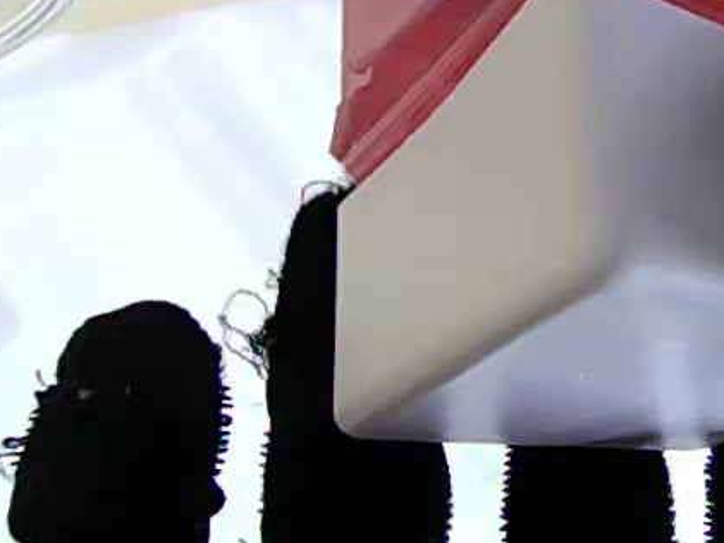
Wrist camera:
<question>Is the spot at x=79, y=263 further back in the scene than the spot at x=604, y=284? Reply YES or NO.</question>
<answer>YES.</answer>
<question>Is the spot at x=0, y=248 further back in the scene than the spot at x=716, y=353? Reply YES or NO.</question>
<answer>YES.</answer>
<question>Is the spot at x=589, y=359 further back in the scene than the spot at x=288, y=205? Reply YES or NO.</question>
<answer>NO.</answer>
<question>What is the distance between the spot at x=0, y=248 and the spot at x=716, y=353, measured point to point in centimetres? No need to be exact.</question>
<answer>About 56 cm.</answer>
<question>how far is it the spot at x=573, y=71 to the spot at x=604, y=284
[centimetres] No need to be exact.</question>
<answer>About 2 cm.</answer>
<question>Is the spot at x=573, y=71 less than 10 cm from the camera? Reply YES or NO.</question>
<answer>YES.</answer>
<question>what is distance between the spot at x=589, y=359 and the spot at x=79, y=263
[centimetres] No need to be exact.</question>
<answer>About 57 cm.</answer>
